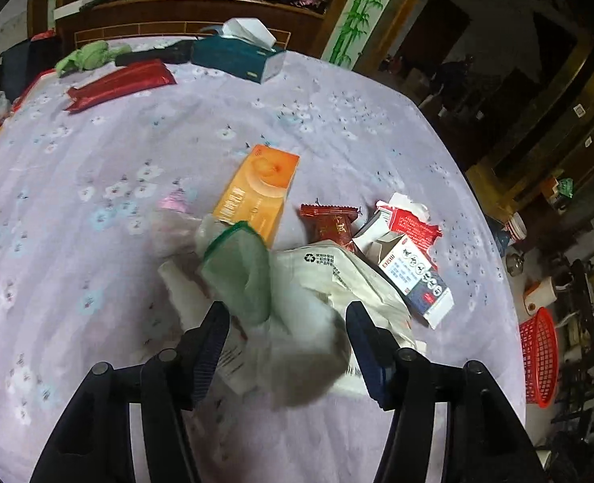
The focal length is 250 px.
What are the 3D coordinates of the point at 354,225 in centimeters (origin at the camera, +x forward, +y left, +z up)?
(24.6, -5.8, 1.6)

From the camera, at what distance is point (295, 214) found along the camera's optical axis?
9.04 inches

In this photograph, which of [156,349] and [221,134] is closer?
[156,349]

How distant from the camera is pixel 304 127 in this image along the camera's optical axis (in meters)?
0.308

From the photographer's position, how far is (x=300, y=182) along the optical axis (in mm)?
252

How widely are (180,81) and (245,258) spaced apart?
34.7cm

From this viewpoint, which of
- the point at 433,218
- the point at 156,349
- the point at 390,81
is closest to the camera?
the point at 156,349

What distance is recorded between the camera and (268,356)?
0.109 metres

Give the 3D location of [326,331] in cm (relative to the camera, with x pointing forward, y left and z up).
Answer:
(11.5, -1.5, -4.4)

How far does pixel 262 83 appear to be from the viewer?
343mm

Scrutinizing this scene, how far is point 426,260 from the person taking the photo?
18.4cm

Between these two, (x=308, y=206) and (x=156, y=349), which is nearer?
(x=156, y=349)

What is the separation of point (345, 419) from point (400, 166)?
1.114 ft

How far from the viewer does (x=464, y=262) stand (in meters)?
0.287

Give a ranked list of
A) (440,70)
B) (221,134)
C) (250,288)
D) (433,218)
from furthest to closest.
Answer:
(440,70)
(433,218)
(221,134)
(250,288)

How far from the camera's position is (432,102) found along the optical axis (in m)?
2.531

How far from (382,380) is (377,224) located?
14.2cm

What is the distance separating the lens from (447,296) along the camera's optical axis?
188 millimetres

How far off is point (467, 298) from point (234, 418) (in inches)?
11.52

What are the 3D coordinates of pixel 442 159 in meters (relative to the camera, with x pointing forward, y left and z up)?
(0.424, -0.301, 0.167)

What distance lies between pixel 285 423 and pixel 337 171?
0.260 meters

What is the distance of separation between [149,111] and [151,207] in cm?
15.9
